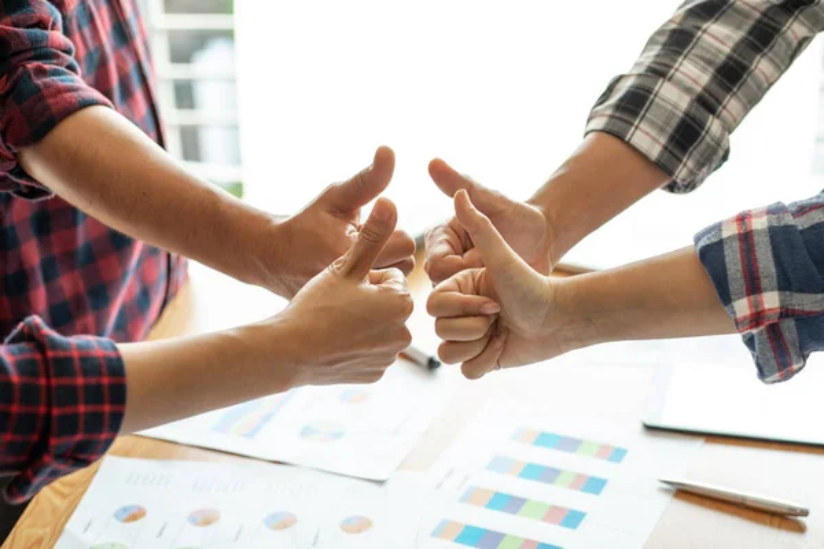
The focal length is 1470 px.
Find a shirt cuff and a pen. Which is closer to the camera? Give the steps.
Shirt cuff: pixel (662, 128), depth ≈ 140.9 cm
Pen: pixel (739, 497), depth ≈ 115.7 cm
Depths: 115.7 < 140.9
Closer to the camera: pen
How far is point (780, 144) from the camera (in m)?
1.86
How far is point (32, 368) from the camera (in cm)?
104.0
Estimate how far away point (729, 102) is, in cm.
141.7
